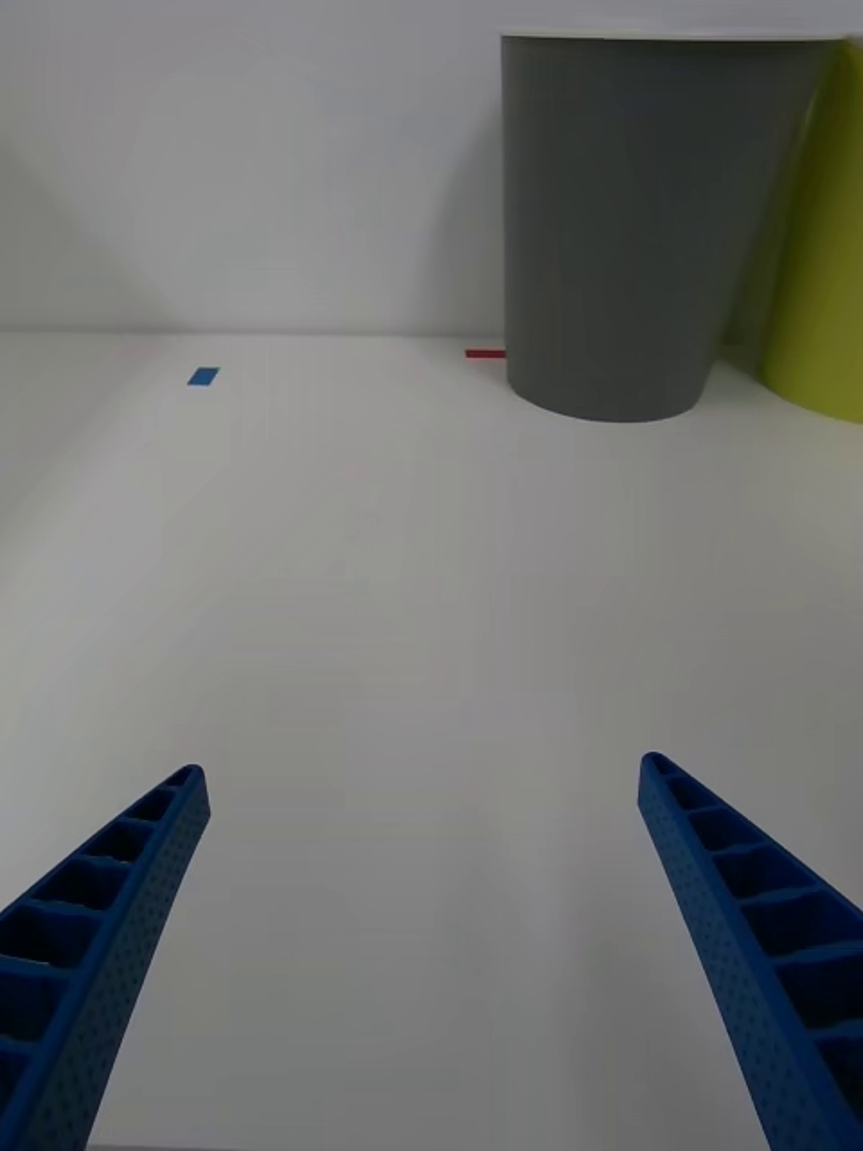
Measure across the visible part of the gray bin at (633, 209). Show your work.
True size: about 22.9 cm
Edges: (662, 417), (668, 39)
Size in pixels = sqrt((668 - 662)^2 + (417 - 39)^2) = 378 px
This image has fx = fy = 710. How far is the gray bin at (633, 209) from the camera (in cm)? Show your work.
Distance from the camera = focal length * true size / size in pixels = 710 * 22.9 / 378 = 43.0 cm
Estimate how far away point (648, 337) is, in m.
0.476
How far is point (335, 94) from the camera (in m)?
0.551
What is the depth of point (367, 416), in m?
0.529
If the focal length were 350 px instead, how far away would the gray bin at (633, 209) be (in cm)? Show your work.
Distance from the camera = focal length * true size / size in pixels = 350 * 22.9 / 378 = 21.2 cm
